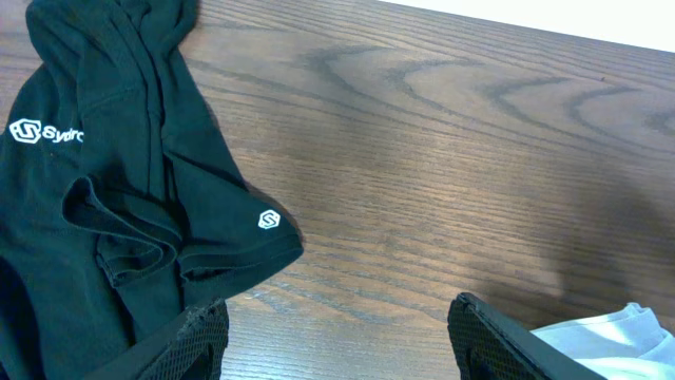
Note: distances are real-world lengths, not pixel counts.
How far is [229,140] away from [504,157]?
282mm

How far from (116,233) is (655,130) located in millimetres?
557

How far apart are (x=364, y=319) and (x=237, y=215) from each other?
0.467 feet

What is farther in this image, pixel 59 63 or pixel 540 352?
pixel 59 63

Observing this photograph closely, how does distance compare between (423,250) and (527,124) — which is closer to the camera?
(423,250)

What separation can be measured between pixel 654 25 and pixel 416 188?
349mm

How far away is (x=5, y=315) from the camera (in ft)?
0.811

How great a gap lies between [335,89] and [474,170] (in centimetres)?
16.6

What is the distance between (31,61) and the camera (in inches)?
13.03

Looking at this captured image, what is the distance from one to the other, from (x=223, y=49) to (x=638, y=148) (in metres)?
0.470

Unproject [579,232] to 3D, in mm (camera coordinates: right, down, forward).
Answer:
(243, 43, 344)

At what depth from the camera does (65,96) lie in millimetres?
306

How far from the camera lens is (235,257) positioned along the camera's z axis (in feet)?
0.958

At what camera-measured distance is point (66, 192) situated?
0.813 ft

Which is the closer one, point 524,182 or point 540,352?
point 540,352

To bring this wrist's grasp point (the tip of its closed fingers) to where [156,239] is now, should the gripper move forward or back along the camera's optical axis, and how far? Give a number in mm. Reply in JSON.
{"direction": "forward", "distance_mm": 166}

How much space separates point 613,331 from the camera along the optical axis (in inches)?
11.07

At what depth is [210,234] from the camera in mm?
296

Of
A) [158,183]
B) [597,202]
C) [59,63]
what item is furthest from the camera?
[597,202]

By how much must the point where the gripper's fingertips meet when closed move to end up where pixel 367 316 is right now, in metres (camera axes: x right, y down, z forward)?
(0.025, 0.076, 0.205)

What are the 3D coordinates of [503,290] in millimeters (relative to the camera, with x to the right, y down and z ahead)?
(153, 94, 319)

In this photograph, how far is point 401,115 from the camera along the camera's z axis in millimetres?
360

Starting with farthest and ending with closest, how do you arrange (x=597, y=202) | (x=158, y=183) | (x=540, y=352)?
(x=597, y=202), (x=158, y=183), (x=540, y=352)

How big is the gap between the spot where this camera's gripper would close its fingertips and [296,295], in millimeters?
215

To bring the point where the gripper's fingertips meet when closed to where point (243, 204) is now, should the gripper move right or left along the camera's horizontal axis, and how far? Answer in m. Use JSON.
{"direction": "left", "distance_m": 0.083}

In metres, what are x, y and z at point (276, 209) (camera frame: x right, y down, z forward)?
(-0.058, 0.017, 0.318)

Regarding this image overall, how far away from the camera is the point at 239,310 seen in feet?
0.952
